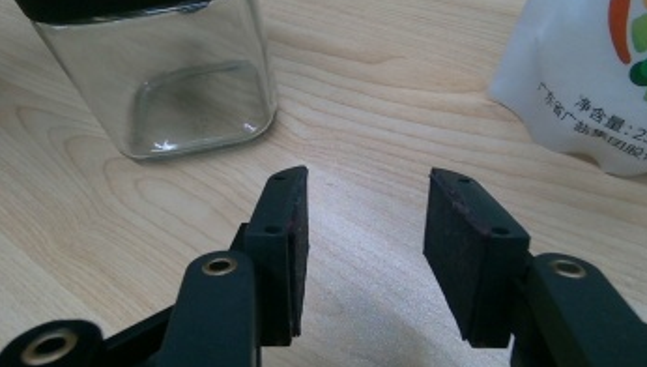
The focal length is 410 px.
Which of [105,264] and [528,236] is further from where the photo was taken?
[105,264]

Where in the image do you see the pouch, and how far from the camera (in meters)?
(640,66), 0.116 meters

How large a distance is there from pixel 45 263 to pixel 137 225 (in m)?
0.034

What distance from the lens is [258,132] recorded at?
0.580ft

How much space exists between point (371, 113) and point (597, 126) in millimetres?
88

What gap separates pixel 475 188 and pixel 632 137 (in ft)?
0.263

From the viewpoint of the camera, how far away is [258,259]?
0.238 ft

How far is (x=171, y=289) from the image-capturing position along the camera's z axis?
5.43 inches

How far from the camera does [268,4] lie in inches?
10.30

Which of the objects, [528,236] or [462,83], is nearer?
[528,236]

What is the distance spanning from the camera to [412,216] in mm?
148

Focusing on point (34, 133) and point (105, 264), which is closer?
point (105, 264)

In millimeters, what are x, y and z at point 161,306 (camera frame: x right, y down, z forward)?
(-53, 40, 134)

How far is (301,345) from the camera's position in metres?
0.122

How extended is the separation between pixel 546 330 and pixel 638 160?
0.111 m

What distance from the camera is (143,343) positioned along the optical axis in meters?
0.065

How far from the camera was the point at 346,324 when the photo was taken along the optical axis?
12.4 cm

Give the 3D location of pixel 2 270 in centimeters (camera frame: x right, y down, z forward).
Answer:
(-11.7, 3.2, 15.0)
